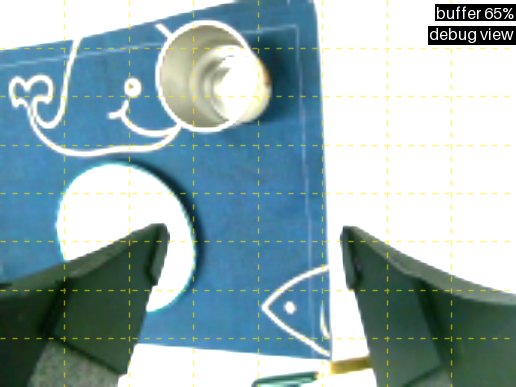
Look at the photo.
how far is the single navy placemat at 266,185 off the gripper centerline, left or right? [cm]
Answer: Right by 0.6 cm
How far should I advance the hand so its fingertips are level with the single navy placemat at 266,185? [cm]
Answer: Approx. 12.8 cm
